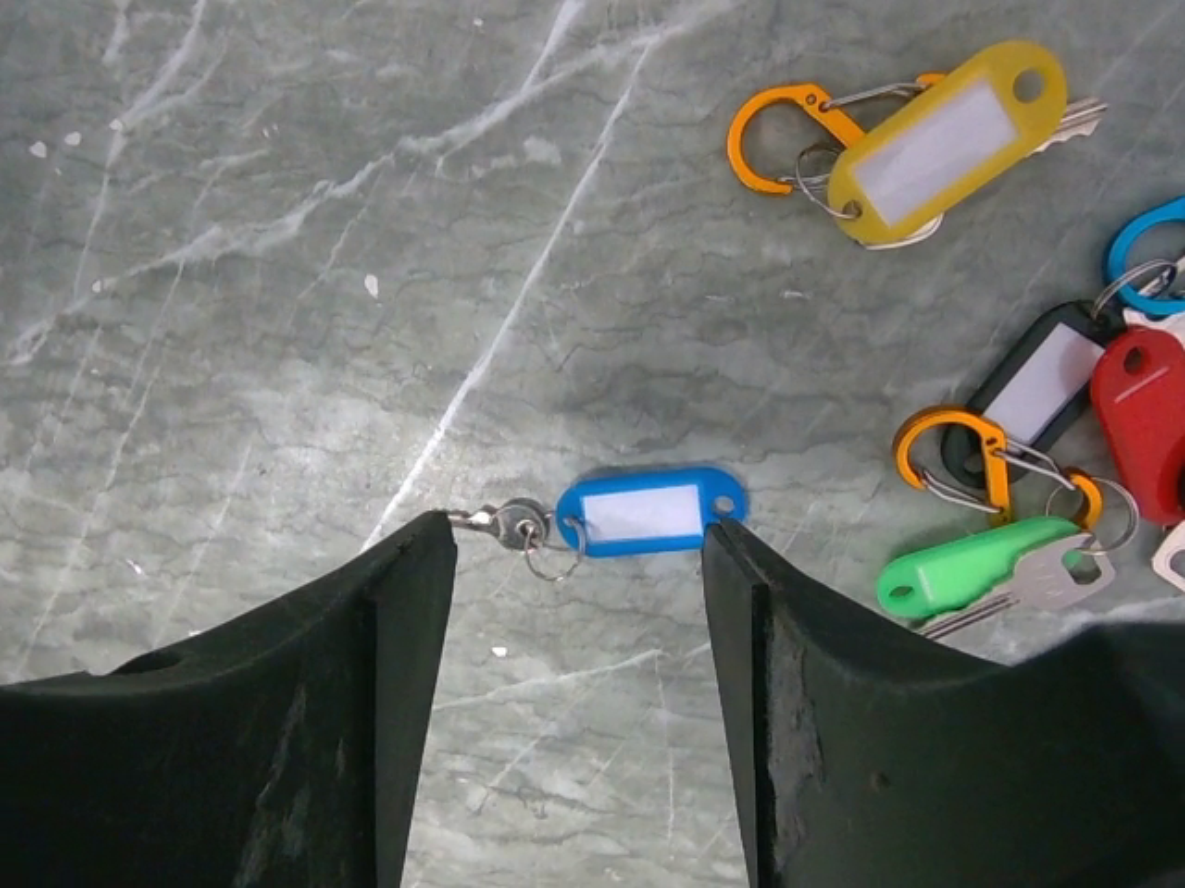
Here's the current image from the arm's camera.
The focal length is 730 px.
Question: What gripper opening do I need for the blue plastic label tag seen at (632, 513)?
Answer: 2.2 cm

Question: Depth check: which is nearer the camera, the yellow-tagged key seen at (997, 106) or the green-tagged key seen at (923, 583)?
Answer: the yellow-tagged key

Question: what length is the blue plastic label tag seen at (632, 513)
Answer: 5.0 cm

